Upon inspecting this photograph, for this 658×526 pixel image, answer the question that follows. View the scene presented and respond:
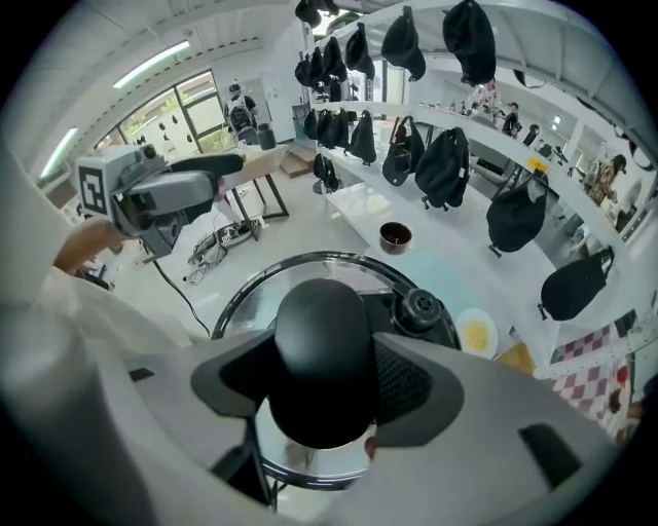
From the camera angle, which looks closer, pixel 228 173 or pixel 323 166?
pixel 228 173

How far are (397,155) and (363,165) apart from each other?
10.73 inches

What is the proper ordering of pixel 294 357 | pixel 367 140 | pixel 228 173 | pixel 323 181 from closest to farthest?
1. pixel 294 357
2. pixel 228 173
3. pixel 367 140
4. pixel 323 181

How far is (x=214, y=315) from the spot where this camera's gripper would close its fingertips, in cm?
138.0

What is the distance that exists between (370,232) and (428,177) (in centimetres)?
75.2

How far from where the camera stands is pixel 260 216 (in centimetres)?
168.5

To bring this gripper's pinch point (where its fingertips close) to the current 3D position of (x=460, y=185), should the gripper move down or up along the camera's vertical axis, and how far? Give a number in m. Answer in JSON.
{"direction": "up", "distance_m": 0.282}

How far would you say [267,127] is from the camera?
3.213ft

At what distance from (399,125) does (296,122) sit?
3752 millimetres

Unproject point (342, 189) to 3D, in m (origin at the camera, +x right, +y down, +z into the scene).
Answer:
(0.170, -0.760, 1.609)

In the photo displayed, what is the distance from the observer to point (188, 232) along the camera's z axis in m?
1.799

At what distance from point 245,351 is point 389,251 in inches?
41.23

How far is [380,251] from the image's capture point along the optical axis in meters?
1.075

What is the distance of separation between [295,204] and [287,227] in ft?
1.368

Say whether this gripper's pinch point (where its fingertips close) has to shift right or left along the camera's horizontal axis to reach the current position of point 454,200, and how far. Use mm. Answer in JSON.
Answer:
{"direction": "right", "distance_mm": 437}

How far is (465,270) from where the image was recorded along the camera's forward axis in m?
0.416

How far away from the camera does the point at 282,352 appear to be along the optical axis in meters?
0.090

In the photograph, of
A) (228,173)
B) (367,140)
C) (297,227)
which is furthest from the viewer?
(297,227)

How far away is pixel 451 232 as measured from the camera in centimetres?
52.4

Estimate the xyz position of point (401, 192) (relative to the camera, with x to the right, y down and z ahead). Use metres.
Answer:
(0.360, -0.322, 0.679)

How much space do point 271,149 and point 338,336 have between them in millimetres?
1452

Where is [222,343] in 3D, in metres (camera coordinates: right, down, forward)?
(-0.060, 0.049, 0.072)

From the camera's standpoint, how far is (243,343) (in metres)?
0.076

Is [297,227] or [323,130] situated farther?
[297,227]

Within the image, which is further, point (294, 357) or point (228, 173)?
point (228, 173)

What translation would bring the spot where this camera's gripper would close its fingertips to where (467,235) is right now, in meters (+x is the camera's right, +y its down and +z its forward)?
(0.583, -0.148, 0.401)

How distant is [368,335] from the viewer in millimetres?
98
